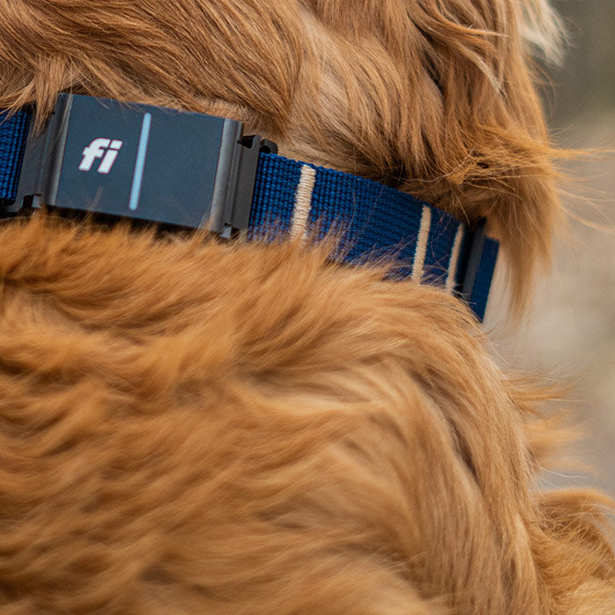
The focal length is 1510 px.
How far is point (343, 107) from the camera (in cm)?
37.4
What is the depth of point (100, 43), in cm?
36.3
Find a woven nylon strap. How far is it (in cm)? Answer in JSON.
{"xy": [269, 216], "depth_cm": 35.7}
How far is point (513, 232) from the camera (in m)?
0.402
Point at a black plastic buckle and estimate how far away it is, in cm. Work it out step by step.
Location: (474, 267)
Opposite edges: (478, 317), (479, 219)
Apparent size = √((479 - 478)² + (317 - 219)²) = 98 px
Actual size ≈ 2.5 cm
Depth = focal length · actual size / apparent size = 1510 · 2.5 / 98 = 38.5 cm
